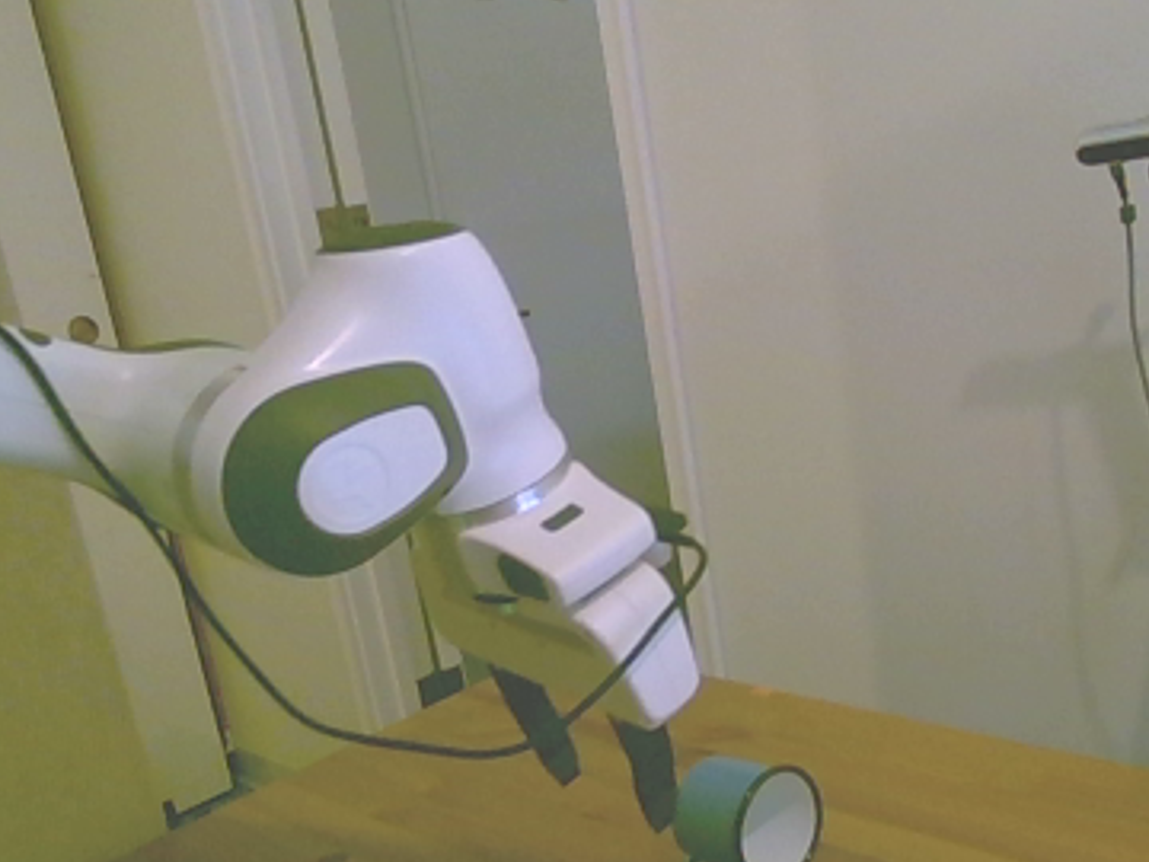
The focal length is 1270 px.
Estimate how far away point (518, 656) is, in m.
0.694
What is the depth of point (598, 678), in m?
0.641
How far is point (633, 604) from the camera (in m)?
0.610
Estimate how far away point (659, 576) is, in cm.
62.2
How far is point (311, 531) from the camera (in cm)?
53.1
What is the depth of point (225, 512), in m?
0.528
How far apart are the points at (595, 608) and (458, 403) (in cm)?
11.5
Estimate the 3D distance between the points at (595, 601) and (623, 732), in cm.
9.9
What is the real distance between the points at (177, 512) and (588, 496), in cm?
18.8
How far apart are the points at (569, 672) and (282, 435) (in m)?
0.206
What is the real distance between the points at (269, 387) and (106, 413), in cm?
10.8
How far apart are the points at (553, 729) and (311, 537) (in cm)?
26.3
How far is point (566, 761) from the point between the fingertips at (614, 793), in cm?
4.1
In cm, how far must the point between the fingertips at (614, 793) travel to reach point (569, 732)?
4.8
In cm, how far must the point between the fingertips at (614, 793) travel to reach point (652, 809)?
5.3
